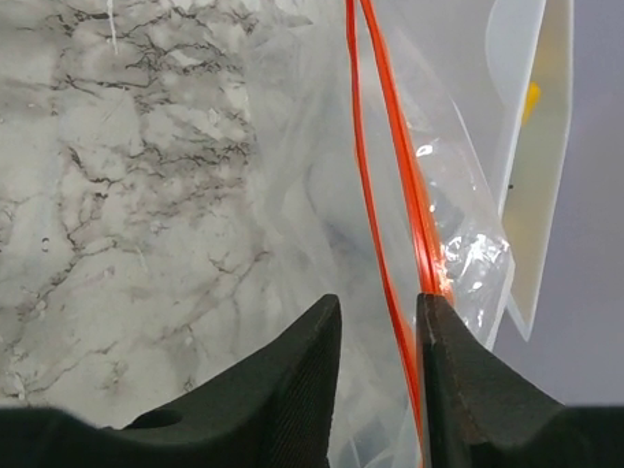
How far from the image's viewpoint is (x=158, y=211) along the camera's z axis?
304mm

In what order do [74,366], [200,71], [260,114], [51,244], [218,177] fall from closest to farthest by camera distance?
[51,244]
[74,366]
[200,71]
[218,177]
[260,114]

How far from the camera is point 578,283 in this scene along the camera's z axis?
2.432 feet

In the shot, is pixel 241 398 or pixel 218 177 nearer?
pixel 241 398

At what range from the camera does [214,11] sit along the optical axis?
12.34 inches

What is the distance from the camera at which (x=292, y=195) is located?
1.375 feet

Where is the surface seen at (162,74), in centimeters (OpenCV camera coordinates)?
(-6.8, -7.4, 28.9)

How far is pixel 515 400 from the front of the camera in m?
0.078

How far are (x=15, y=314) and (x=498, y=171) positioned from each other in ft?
0.822

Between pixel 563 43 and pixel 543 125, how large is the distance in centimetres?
16.0

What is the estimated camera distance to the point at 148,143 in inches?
11.40

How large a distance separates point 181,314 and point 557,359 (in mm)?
593

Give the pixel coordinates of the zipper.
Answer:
[360,143]

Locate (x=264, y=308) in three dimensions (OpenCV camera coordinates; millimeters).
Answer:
(-30, 50, 412)

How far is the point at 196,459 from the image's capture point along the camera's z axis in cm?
5.1

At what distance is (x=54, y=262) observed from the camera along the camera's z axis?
25.6cm

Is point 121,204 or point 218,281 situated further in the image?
point 218,281

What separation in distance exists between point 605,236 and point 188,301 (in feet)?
1.949
